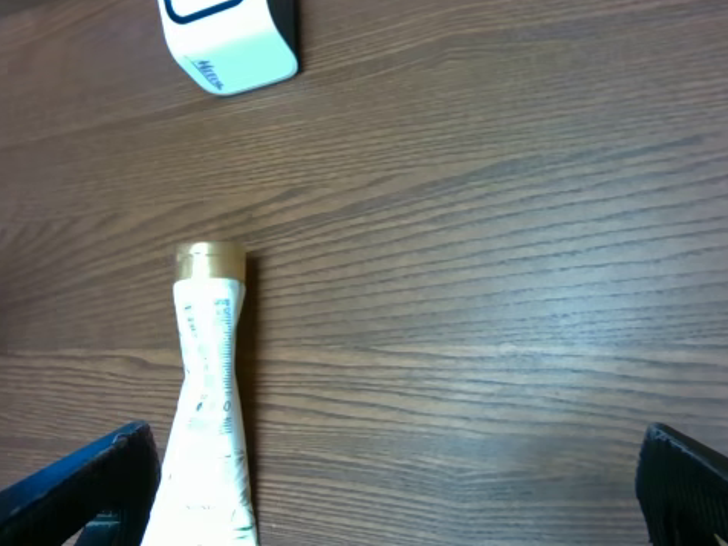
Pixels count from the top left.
From the camera's view, to sweep the white tube away from the gripper, do you sweep to the right?
=> no
To find the white scanner in a copy of this photo rotated 180 degrees, should you look on the left or right?
=> right
If the photo were rotated 90 degrees clockwise, which would be further left: the white scanner or the white tube?
=> the white tube
If the gripper and the white tube were listed in the camera's left-to-right order, would the white tube come last?
=> no
Would pulling the white scanner to the right bring it closer to the centre of the photo?
=> yes
